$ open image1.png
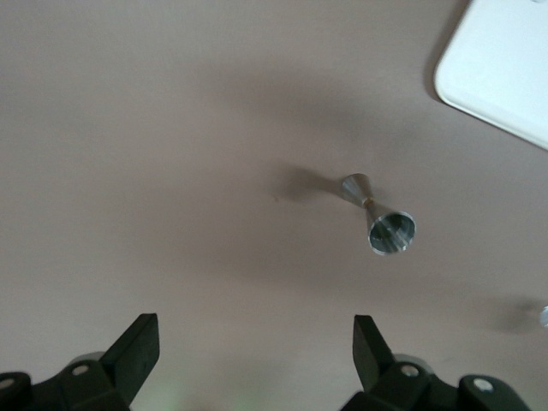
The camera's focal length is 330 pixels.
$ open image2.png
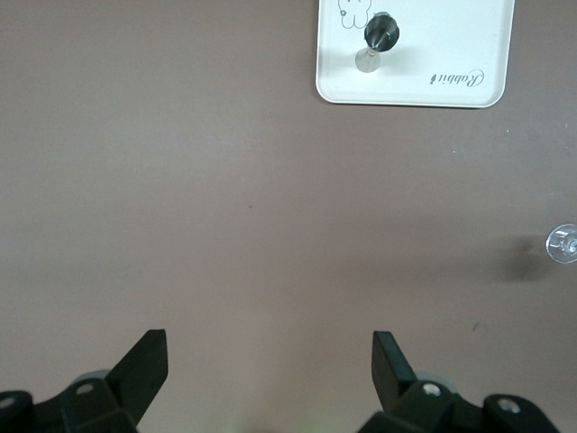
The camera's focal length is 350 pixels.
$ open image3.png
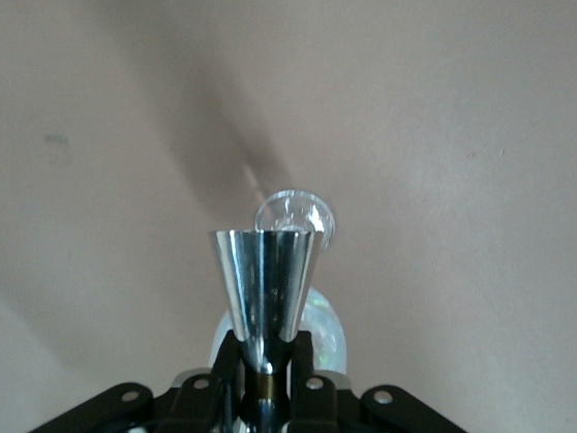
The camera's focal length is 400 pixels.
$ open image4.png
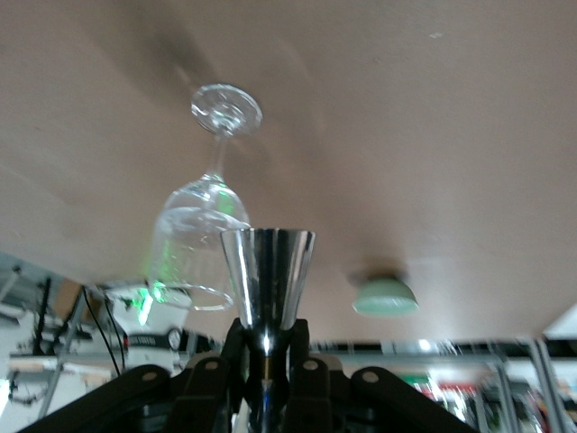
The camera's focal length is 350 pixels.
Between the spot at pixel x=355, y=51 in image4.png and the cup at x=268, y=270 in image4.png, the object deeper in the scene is the spot at pixel x=355, y=51 in image4.png.
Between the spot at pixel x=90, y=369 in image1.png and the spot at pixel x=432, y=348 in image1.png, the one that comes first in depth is the spot at pixel x=90, y=369 in image1.png.
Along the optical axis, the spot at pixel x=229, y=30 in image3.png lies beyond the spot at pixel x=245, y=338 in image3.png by 5.6 inches.
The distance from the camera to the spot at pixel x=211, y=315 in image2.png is 25.6 inches.
